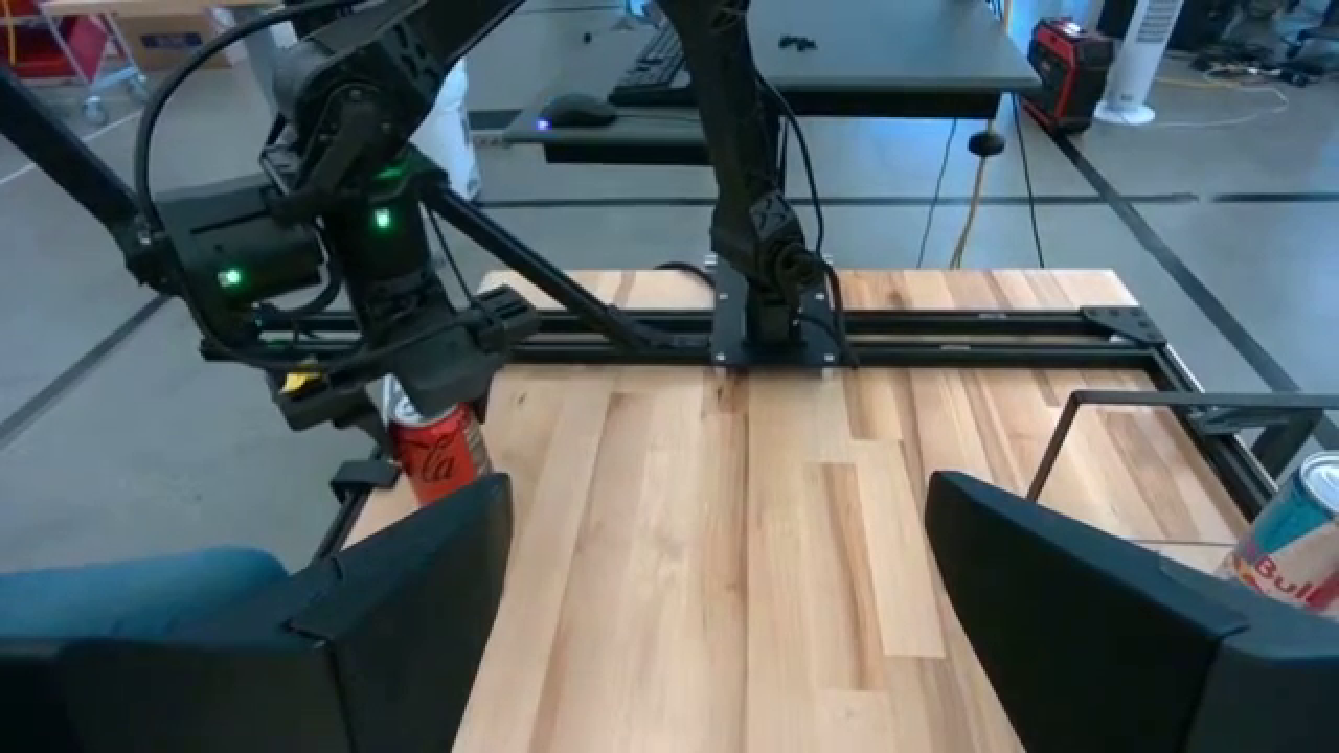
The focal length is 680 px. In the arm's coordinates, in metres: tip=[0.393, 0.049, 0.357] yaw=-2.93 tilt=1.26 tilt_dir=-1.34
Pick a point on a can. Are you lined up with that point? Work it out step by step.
Can: pixel (440, 446)
Where the gripper would land, going straight down: below the image
Offset right in the image ≈ -0.191 m
Offset up in the image ≈ 0.287 m
Image right, in the arm's axes = (cos(yaw), sin(yaw)) = (cos(-2.93), sin(-2.93)) = (-0.978, -0.210)
Image up, in the arm's axes = (-sin(yaw), cos(yaw)) = (0.210, -0.978)
Move = offset right · image right + offset up · image up = -0.191 · (-0.978, -0.210) + 0.287 · (0.210, -0.978) = (0.247, -0.241) m
Goal = tip + move = (0.393, 0.049) + (0.247, -0.241) = (0.640, -0.192) m
Distance to move = √(0.247² + (-0.241)²) = 0.345 m
Lined up (within 0.02 m)? 0.345 ≥ 0.02, so no
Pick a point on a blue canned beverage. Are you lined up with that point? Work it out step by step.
Blue canned beverage: pixel (1281, 561)
Where the gripper would land, going straight down: below the image
Offset right in the image ≈ 0.299 m
Offset up in the image ≈ 0.142 m
Image right, in the arm's axes = (cos(yaw), sin(yaw)) = (cos(-2.93), sin(-2.93)) = (-0.978, -0.210)
Image up, in the arm's axes = (-sin(yaw), cos(yaw)) = (0.210, -0.978)
Move = offset right · image right + offset up · image up = 0.299 · (-0.978, -0.210) + 0.142 · (0.210, -0.978) = (-0.263, -0.202) m
Goal = tip + move = (0.393, 0.049) + (-0.263, -0.202) = (0.130, -0.153) m
Distance to move = √((-0.263)² + (-0.202)²) = 0.332 m
Lined up (within 0.02 m)? 0.332 ≥ 0.02, so no
